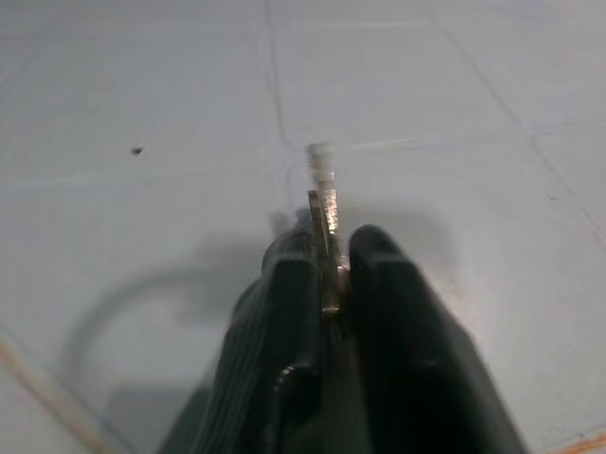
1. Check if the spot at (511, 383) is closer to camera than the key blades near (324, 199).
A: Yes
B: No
A
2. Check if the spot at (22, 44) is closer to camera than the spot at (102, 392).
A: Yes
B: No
B
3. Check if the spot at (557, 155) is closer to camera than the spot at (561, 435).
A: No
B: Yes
A
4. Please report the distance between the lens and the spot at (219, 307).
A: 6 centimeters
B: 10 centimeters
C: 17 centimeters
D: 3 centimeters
B
